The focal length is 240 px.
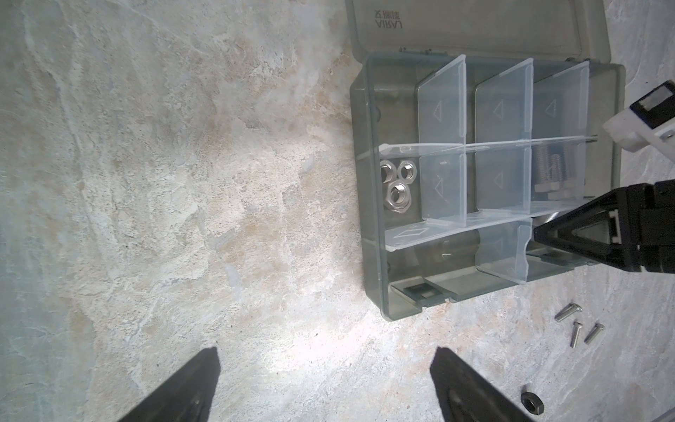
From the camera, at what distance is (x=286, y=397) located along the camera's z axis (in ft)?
0.753

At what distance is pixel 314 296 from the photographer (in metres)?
0.229

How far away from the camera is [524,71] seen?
0.681 feet

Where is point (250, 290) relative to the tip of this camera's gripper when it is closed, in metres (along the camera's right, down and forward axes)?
(-0.067, 0.005, 0.117)

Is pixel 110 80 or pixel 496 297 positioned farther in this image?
pixel 496 297

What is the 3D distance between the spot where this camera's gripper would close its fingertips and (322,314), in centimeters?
14.2

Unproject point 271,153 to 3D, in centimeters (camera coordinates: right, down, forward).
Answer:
(-4.9, -5.7, 20.6)

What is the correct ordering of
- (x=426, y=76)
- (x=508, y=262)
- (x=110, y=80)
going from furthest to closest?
(x=508, y=262)
(x=426, y=76)
(x=110, y=80)

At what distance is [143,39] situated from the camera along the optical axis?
0.573 ft

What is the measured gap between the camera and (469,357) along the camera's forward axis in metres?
0.293

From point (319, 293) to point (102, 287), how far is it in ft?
0.566

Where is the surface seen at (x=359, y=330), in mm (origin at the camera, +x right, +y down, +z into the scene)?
(35, 104, 246)

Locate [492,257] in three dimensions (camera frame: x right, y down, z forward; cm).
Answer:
(18.0, 3.4, 25.5)

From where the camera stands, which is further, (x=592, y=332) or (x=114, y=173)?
(x=592, y=332)

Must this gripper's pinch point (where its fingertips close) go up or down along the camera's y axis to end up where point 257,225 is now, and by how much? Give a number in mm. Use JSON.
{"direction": "up", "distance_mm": 49}

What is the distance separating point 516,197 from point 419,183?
8.8 cm

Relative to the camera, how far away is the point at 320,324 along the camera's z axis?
0.233 m

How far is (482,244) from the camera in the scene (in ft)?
0.875

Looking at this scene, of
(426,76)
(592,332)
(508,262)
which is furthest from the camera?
(592,332)

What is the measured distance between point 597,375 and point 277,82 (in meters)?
0.606

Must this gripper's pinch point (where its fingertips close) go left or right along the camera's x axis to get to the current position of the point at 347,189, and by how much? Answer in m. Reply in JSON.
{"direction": "right", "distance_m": 0.020}

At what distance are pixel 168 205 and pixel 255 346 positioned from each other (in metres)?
0.136

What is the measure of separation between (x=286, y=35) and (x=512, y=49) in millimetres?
255

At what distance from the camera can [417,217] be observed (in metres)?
0.252

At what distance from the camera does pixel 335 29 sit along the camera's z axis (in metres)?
0.213

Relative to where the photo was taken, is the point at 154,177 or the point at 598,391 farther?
the point at 598,391

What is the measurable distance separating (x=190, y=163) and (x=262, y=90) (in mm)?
83
